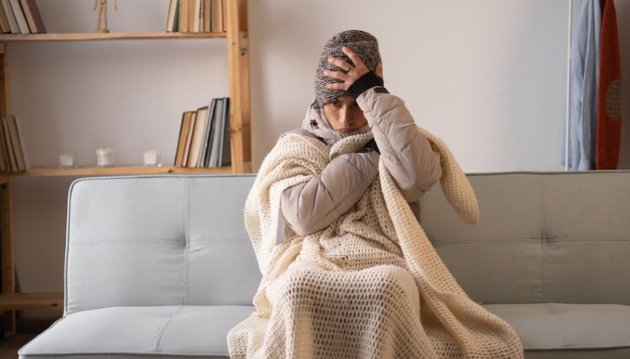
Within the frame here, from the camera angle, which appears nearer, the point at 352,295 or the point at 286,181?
the point at 352,295

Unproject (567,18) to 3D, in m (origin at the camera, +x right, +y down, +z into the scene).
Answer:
(1.05, -0.67, 3.39)

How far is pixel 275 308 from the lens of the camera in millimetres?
1929

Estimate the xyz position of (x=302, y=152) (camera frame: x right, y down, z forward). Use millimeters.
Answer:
(-35, -73, 2262)

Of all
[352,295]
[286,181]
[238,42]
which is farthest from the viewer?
[238,42]

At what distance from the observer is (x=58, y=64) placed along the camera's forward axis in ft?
11.4

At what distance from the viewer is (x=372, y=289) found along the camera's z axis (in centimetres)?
188

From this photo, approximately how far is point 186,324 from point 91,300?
432 millimetres

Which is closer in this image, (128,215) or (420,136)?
(420,136)

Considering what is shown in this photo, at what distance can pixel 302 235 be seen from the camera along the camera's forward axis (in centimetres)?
226

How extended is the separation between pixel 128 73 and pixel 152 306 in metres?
1.33

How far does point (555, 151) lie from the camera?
345cm

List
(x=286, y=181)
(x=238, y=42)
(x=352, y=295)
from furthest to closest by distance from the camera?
(x=238, y=42), (x=286, y=181), (x=352, y=295)

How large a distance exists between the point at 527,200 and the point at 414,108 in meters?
1.04

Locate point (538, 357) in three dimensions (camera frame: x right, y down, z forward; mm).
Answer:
(558, 446, 2039)

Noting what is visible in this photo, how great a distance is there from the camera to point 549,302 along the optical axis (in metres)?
2.43

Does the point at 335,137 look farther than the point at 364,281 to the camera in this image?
Yes

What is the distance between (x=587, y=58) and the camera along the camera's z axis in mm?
3130

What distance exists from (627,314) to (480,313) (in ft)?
1.53

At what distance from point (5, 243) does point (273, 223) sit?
5.60 ft

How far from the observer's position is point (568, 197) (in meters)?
2.49

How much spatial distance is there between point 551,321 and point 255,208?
0.87 meters

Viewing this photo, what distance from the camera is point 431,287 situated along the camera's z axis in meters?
2.06
